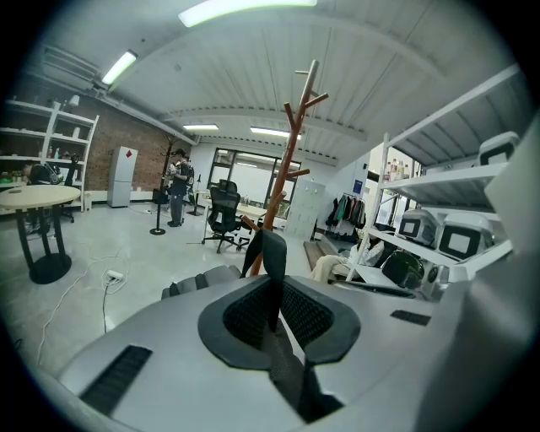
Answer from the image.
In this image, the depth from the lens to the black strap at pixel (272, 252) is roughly 0.10 m.
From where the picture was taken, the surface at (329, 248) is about 2.97 m away.
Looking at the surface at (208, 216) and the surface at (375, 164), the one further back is the surface at (375, 164).
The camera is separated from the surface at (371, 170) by 3.91 m.
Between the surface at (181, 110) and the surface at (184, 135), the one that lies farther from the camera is the surface at (184, 135).
